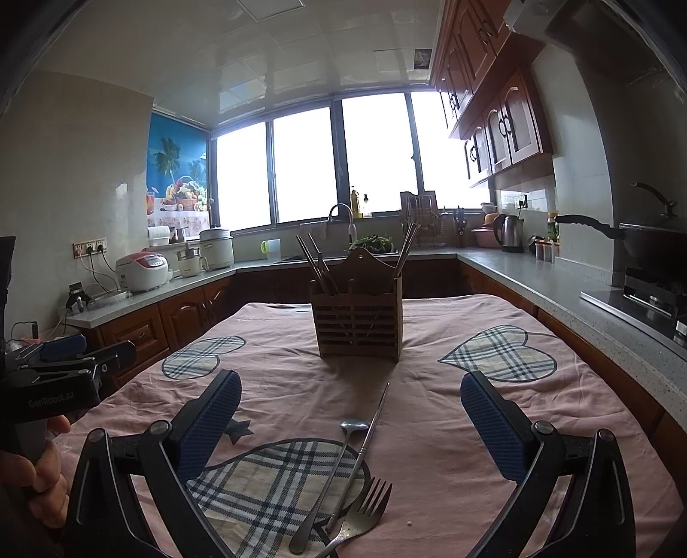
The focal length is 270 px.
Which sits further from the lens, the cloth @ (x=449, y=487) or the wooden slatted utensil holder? The more distant is the wooden slatted utensil holder.
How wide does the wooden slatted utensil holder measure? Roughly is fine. Probably around 0.15 m.
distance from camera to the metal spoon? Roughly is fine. 0.28 m from the camera.
